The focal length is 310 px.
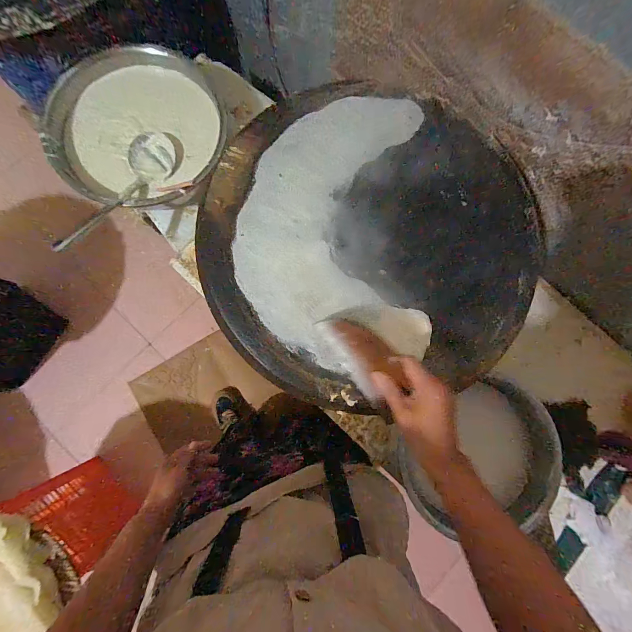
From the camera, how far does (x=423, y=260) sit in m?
0.499

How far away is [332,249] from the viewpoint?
1.585ft

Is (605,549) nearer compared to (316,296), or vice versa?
(316,296)

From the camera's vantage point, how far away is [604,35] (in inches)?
16.33

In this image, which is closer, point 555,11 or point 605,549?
point 555,11

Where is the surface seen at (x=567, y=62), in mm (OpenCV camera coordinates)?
(372, -375, 459)

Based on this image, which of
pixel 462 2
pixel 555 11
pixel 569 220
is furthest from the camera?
pixel 569 220

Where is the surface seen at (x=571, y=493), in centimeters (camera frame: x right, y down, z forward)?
(60.5, 42.0, 73.5)

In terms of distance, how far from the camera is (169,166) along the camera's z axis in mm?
721

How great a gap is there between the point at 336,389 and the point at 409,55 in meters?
0.662

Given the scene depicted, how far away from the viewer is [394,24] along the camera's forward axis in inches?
23.49

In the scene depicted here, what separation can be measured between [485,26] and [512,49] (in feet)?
0.201

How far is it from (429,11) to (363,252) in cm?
46.4

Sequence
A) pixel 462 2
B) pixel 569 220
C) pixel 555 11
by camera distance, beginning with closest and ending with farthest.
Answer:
pixel 555 11, pixel 462 2, pixel 569 220

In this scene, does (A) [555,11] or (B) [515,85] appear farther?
(B) [515,85]

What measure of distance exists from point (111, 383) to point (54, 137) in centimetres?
93.3

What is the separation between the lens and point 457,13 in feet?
1.723

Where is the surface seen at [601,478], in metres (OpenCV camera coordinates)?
(0.684, 0.388, 0.741)

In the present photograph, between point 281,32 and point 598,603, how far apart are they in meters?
1.600

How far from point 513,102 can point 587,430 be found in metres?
0.762

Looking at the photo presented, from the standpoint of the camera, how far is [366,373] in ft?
1.351

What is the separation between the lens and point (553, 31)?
451mm

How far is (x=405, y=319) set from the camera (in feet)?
1.526
